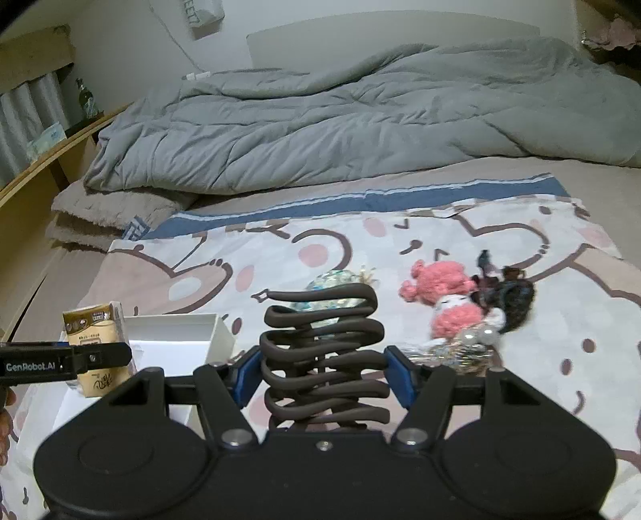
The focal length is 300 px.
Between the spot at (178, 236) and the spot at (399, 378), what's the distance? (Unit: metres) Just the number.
0.547

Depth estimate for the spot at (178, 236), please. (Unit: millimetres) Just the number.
533

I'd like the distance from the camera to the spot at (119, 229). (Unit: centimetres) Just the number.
59.9

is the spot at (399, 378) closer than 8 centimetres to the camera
No.

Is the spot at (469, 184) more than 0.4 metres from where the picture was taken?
Yes.

